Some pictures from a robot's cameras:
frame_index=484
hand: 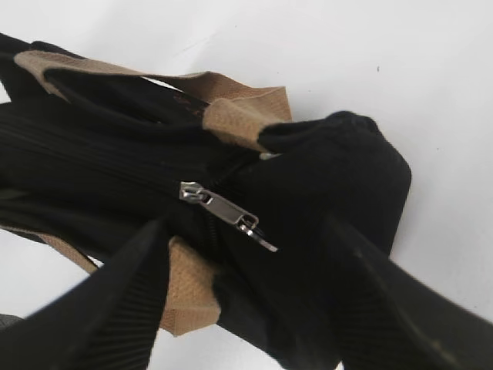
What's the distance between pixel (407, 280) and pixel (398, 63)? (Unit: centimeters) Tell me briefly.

I'd say 28.3 centimetres.

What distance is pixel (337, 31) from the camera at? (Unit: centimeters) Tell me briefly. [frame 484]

Somewhere near 34.7 centimetres.

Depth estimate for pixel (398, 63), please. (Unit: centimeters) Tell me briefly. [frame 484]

32.3 centimetres, roughly.

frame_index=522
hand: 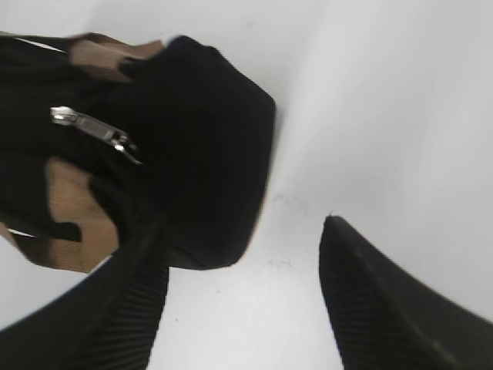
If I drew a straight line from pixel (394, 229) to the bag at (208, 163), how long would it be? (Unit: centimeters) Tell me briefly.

Roughly 17.6 centimetres in a straight line.

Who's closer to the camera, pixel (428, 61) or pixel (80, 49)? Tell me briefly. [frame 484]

Pixel (428, 61) is closer.

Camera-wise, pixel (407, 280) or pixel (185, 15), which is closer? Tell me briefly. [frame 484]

Pixel (407, 280) is closer to the camera.

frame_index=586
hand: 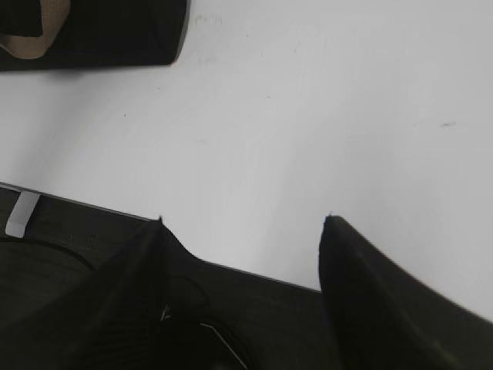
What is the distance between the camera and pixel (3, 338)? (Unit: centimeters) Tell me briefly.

Maybe 6.3 centimetres.

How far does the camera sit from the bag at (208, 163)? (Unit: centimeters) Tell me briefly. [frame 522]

Around 24.8 centimetres.

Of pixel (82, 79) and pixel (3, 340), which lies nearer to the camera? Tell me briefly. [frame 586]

pixel (3, 340)

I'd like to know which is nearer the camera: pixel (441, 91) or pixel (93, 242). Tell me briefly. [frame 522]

Pixel (93, 242).

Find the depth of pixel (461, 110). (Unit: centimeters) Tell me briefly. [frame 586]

Maybe 36.5 centimetres.

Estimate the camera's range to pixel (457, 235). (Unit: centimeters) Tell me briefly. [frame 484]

Estimated at 28.1 centimetres.

